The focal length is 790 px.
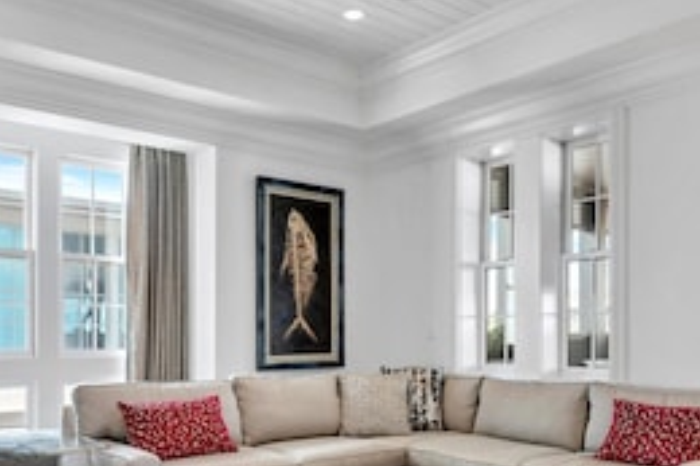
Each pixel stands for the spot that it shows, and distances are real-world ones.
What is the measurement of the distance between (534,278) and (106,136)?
9.90ft

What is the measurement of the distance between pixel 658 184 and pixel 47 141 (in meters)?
4.22

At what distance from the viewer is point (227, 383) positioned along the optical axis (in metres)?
4.78

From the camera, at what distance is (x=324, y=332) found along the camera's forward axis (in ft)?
20.3

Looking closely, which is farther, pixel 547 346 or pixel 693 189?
pixel 547 346

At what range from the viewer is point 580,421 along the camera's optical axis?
175 inches

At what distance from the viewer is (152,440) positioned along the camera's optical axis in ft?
13.2

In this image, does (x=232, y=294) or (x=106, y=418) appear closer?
(x=106, y=418)

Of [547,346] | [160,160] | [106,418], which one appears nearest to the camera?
[106,418]

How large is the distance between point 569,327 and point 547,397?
0.79 metres

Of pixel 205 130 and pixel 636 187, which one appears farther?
pixel 205 130

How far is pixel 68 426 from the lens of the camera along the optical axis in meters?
4.17

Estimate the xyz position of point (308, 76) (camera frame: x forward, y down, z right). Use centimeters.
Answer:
(571, -104, -29)

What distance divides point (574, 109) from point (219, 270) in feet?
8.73

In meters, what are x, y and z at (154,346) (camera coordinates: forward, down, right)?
(5.97, 0.88, -1.48)

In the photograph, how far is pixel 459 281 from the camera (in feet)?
19.4

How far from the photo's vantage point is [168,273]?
6105 mm

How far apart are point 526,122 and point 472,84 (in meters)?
0.50

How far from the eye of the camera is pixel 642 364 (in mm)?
4579

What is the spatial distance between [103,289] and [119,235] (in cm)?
44

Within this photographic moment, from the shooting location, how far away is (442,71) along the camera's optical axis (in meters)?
5.44

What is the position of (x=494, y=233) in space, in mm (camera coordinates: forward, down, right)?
(5992, 28, 1082)

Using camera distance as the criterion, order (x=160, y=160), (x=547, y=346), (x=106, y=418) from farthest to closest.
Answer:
(x=160, y=160)
(x=547, y=346)
(x=106, y=418)
